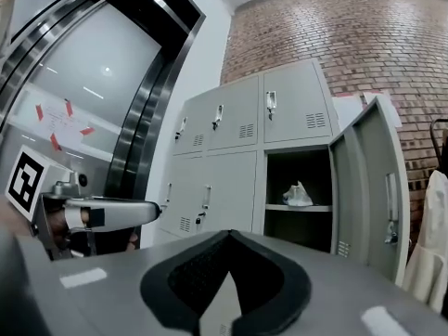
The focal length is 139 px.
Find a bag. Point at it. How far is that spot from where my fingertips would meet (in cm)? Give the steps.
Where the fingertips would meet: at (227, 229), depth ≈ 10.7 cm
Bag: at (297, 195), depth ≈ 48.5 cm
Forward = object depth - fingertip depth = 48.5 - 10.7 = 37.8 cm
Right of the fingertips ≈ 23.4 cm
Down from the fingertips ≈ 6.5 cm
Distance = √(forward² + right² + down²) = √(37.8² + 23.4² + 6.5²) = 44.9 cm
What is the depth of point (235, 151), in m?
0.62
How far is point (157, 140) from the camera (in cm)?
78.9
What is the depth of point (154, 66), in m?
0.94
